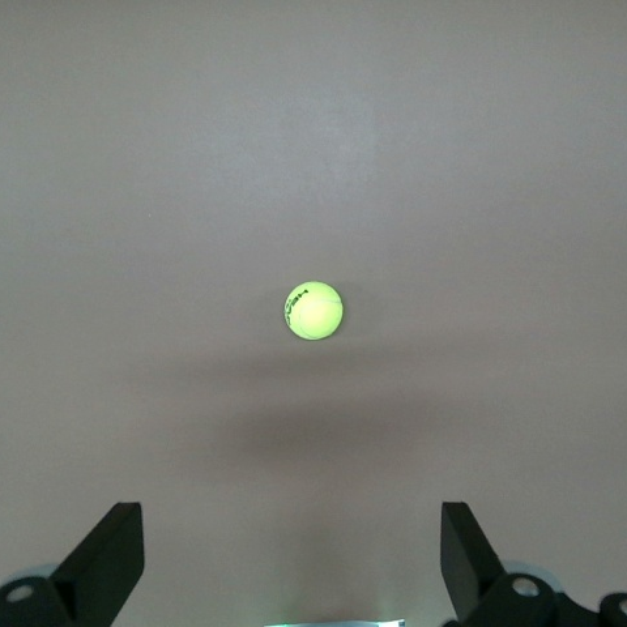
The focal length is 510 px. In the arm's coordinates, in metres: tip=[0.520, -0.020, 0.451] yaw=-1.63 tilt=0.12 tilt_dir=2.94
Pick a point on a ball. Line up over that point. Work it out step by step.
Ball: pixel (314, 307)
Going straight down, the gripper lands at: (321, 301)
Offset right in the picture ≈ -0.009 m
Offset up in the picture ≈ -0.007 m
Picture right, in the arm's axes = (cos(yaw), sin(yaw)) = (cos(-1.63), sin(-1.63)) = (-0.059, -0.998)
Picture up, in the arm's axes = (-sin(yaw), cos(yaw)) = (0.998, -0.059)
Move = offset right × picture right + offset up × picture up = -0.009 × (-0.059, -0.998) + (-0.007) × (0.998, -0.059) = (-0.006, 0.009) m
Goal = tip + move = (0.520, -0.020) + (-0.006, 0.009) = (0.514, -0.011) m
Distance to move = √((-0.006)² + 0.009²) = 0.011 m
Lined up before the move (within 0.02 m)? 0.011 < 0.02, so yes
